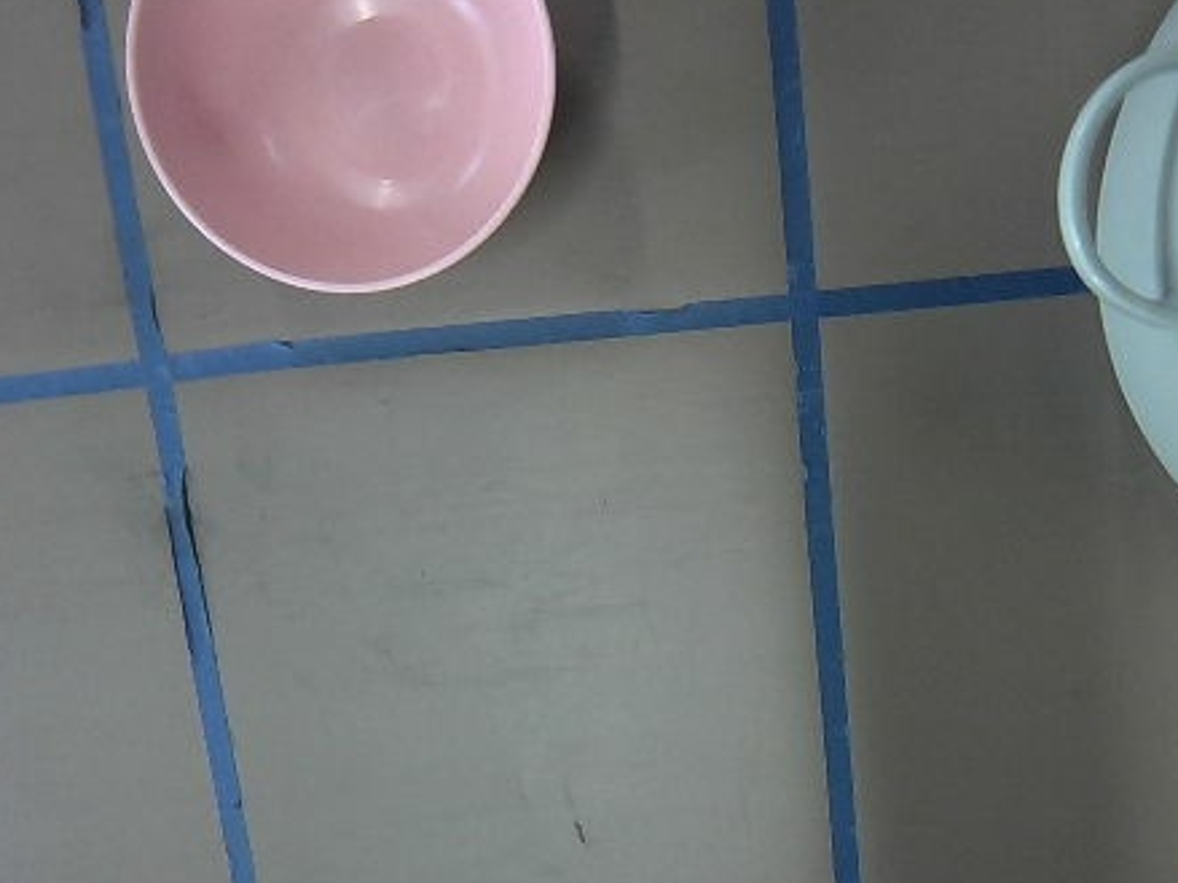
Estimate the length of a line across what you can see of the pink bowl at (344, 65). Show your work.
True span ≈ 13.2 cm
Edge pixels: (130, 95), (554, 95)
Span in the image = 554 - 130 = 424 px
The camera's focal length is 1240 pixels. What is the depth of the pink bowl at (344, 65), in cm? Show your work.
Distance from the camera = focal length · true span / span in the image = 1240 · 13.2 / 424 = 38.6 cm
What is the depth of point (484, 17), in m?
0.408
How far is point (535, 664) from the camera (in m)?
0.471
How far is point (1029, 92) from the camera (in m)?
0.421
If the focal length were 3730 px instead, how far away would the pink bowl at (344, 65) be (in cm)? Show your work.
Distance from the camera = focal length · true span / span in the image = 3730 · 13.2 / 424 = 116.1 cm
